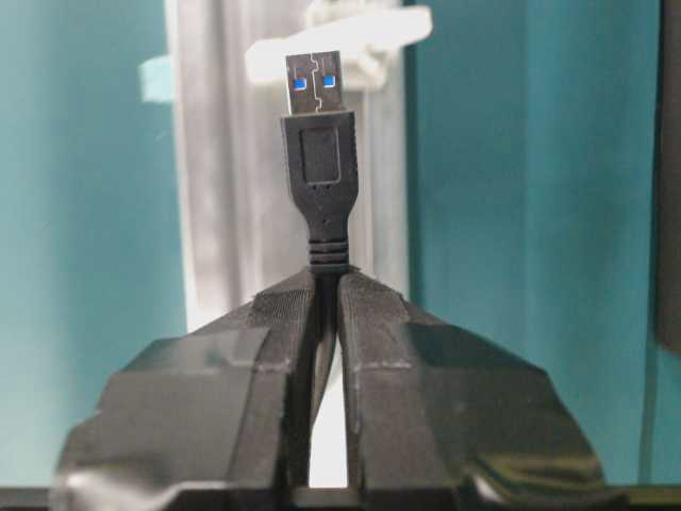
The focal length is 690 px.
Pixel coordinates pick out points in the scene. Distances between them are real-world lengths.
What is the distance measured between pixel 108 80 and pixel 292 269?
0.250ft

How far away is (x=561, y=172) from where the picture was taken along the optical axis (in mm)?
218

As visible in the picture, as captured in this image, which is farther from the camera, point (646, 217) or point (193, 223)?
point (646, 217)

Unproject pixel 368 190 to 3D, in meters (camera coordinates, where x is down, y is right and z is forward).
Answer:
(-0.021, 0.009, 0.190)

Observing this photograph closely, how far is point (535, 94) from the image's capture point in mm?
213

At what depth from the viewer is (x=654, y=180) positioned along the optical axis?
22.2 centimetres

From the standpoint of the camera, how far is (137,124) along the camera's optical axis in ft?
0.659

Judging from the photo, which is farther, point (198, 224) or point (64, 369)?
point (64, 369)

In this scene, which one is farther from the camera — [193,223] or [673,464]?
[673,464]

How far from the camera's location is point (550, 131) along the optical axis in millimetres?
215

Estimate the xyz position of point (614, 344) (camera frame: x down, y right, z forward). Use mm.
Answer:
(26, 93, 230)

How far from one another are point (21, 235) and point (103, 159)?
3.3 cm

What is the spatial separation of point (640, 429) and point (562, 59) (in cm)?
12.7

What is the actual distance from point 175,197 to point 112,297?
36 millimetres

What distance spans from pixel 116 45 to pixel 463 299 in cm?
12.9

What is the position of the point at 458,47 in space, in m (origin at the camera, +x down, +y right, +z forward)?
(-0.065, 0.037, 0.207)

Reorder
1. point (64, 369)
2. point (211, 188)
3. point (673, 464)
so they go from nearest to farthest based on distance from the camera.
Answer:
1. point (211, 188)
2. point (64, 369)
3. point (673, 464)

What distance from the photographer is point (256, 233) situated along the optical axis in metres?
0.188

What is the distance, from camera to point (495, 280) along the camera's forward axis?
221 millimetres

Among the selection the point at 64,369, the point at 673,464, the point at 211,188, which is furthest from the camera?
the point at 673,464

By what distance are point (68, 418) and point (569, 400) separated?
163 mm

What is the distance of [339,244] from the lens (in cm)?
15.3

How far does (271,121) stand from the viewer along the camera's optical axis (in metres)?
0.185
